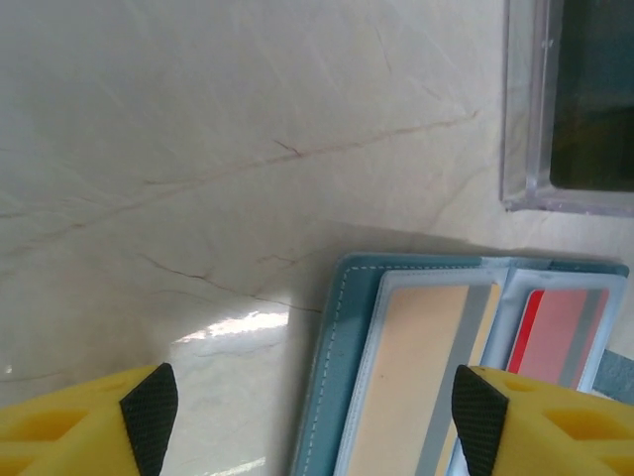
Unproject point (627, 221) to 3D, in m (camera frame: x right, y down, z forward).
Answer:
(0.141, -0.008, 0.172)

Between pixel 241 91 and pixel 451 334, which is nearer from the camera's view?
pixel 241 91

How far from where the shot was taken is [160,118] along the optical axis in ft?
0.28

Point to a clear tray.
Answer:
[525, 149]

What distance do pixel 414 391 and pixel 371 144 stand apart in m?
0.09

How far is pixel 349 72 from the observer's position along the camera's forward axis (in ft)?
0.33

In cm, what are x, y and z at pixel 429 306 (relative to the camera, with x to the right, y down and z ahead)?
(3.8, 2.2, 12.5)

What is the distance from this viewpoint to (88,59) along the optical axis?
7.7cm

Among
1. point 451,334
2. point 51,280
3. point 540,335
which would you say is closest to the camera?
point 51,280

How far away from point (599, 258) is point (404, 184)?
0.382ft

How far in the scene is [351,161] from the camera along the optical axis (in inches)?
4.23

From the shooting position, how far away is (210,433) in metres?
0.11

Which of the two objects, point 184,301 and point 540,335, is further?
point 540,335

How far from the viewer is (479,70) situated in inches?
4.62

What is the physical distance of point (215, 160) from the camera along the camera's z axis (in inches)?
3.64

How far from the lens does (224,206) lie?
96 millimetres

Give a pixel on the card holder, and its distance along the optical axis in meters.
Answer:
(347, 347), 0.116 meters

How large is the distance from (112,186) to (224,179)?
0.03m
